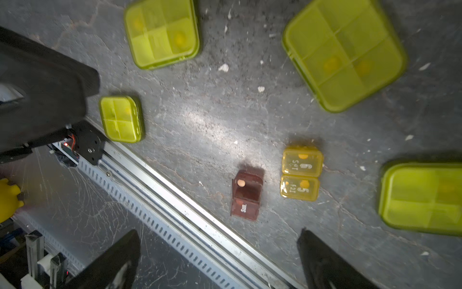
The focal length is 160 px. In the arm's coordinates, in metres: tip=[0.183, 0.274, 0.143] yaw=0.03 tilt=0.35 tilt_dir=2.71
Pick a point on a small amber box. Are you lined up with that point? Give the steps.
Small amber box: pixel (301, 173)
Spot straight below the gripper: (255, 153)
Offset right in the image ~ 0.056 m
Offset up in the image ~ -0.008 m
Image right, in the arm's axes = (cos(yaw), sin(yaw)) = (cos(0.03), sin(0.03)) = (1.000, 0.030)
Image up, in the arm's axes = (-sin(yaw), cos(yaw)) = (-0.030, 1.000)
Move = offset right * image right + offset up * image up = 0.056 * (1.000, 0.030) + (-0.008) * (-0.030, 1.000) = (0.056, -0.006) m
New position = tip + move = (0.183, 0.274) + (0.056, -0.006) = (0.239, 0.268) m
Length of the move = sqrt(0.056**2 + (-0.006)**2) = 0.056 m
Lined up (within 0.02 m)? 0.056 >= 0.02, so no
